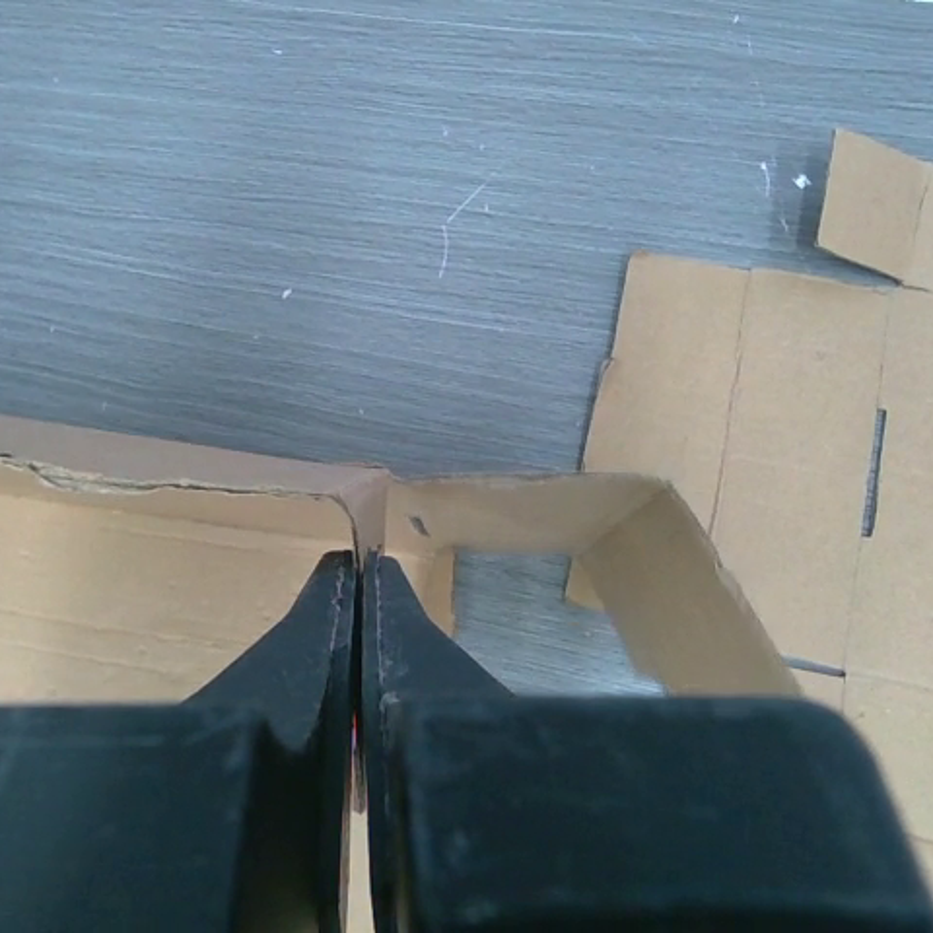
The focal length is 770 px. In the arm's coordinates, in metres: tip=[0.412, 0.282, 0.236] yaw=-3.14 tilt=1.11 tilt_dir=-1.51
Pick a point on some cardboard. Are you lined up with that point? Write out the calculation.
Cardboard: pixel (815, 413)
Going straight down, the gripper lands at: (422, 620)
Error right in the image ~ 0.184 m
Error up in the image ~ 0.092 m
Image right, in the arm's axes = (cos(yaw), sin(yaw)) = (cos(-3.14), sin(-3.14)) = (-1.000, -0.002)
Image up, in the arm's axes = (-sin(yaw), cos(yaw)) = (0.002, -1.000)
Move = error right * image right + error up * image up = 0.184 * (-1.000, -0.002) + 0.092 * (0.002, -1.000) = (-0.184, -0.092) m
New position = tip + move = (0.412, 0.282) + (-0.184, -0.092) = (0.228, 0.190) m
Distance to move = sqrt((-0.184)**2 + (-0.092)**2) = 0.206 m
Lined up (within 0.02 m)? 0.206 >= 0.02, so no
